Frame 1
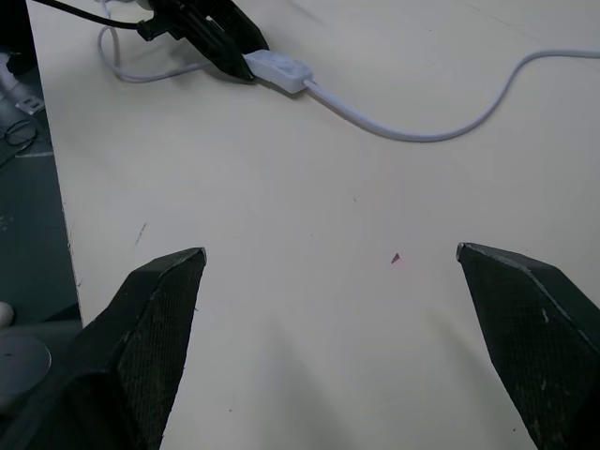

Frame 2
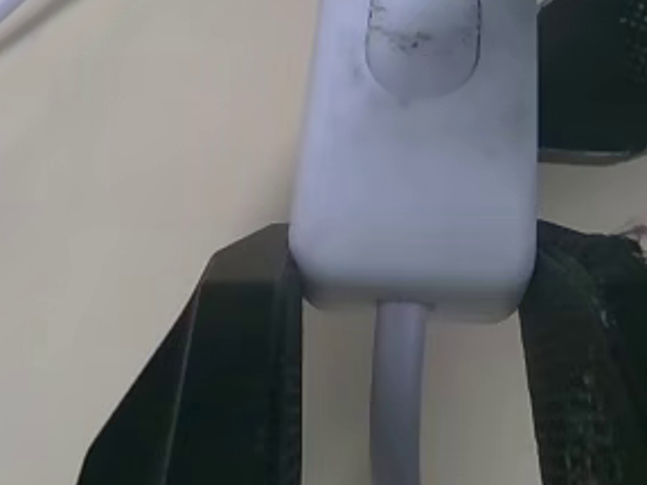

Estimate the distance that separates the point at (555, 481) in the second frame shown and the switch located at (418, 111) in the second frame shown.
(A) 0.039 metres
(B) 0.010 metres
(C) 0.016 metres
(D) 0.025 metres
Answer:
A
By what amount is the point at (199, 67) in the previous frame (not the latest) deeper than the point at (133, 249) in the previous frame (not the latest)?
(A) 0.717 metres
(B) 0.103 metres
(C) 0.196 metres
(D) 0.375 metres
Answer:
B
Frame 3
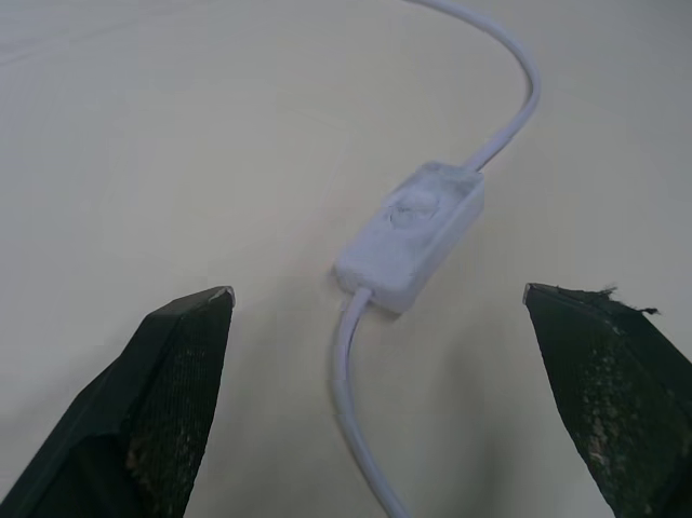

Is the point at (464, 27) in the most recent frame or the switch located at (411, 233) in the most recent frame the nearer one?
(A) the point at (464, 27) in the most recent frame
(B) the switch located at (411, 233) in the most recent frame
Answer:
B
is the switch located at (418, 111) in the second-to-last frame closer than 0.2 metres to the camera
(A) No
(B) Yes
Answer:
B
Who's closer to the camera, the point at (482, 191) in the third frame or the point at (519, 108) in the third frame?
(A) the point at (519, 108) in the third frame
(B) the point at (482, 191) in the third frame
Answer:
B
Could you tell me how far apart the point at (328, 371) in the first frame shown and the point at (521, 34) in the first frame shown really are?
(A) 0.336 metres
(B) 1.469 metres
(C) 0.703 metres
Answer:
A
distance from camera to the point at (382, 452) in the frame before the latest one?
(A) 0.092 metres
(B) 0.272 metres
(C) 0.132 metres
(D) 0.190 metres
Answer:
A
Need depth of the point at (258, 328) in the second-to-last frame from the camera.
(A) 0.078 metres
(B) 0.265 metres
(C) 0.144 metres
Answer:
A
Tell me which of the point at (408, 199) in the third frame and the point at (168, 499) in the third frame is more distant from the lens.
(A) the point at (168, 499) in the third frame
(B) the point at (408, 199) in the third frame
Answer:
B
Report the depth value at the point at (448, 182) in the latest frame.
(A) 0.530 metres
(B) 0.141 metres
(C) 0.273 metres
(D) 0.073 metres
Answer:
B
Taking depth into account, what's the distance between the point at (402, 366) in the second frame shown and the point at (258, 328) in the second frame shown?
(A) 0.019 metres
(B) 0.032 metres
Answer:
A
